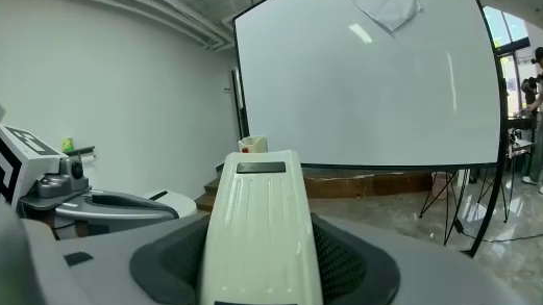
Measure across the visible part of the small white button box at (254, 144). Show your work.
Real size ≈ 14.8 cm
Edges: (239, 144), (267, 144)
Apparent size = 267 - 239 = 28 px
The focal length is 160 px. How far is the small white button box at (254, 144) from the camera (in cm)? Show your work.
Depth = focal length * real size / apparent size = 160 * 14.8 / 28 = 84.6 cm
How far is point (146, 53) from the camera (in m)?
1.553
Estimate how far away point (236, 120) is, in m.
3.423
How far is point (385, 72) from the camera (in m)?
0.479
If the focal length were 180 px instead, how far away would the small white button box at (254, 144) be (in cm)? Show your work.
Depth = focal length * real size / apparent size = 180 * 14.8 / 28 = 95.1 cm
